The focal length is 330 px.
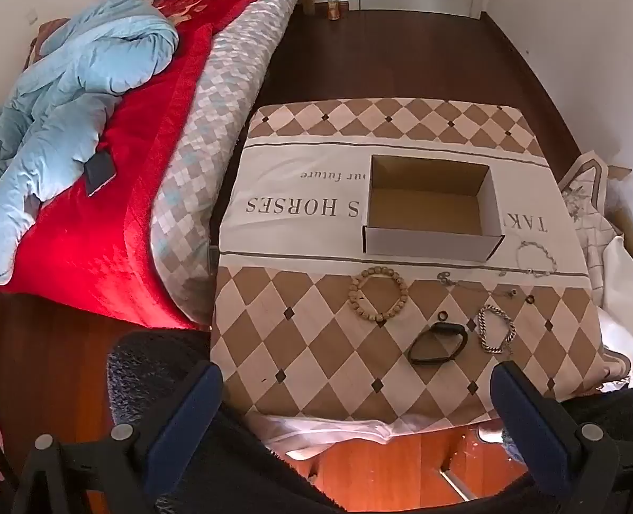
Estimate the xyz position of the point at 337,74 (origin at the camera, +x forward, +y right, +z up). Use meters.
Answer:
(1.402, 0.079, 0.890)

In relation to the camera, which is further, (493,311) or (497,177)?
(497,177)

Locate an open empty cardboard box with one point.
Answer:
(432, 205)

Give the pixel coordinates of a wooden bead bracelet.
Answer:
(378, 293)

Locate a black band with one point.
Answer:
[439, 343]

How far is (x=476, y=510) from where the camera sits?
0.878 feet

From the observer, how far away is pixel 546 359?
34.1 cm

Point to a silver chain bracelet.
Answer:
(497, 330)

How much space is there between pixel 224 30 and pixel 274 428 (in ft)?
3.41

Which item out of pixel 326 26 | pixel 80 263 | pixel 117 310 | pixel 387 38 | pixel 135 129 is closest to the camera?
pixel 80 263

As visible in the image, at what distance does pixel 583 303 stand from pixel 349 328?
359 mm

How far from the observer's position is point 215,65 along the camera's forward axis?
0.70 m

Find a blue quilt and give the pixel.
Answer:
(62,105)

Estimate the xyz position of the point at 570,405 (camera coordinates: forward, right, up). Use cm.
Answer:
(32.8, 36.5, -21.9)

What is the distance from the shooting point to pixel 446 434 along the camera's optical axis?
682 mm

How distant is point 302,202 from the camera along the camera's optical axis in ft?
1.64

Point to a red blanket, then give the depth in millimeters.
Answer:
(104, 205), 492 millimeters

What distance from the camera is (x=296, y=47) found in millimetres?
1583

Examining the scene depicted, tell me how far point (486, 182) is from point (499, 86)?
4.301 ft

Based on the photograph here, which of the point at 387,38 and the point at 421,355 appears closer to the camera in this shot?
the point at 421,355

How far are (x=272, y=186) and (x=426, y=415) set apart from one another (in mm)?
409

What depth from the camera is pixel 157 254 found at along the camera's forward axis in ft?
1.64

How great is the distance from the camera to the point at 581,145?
919mm
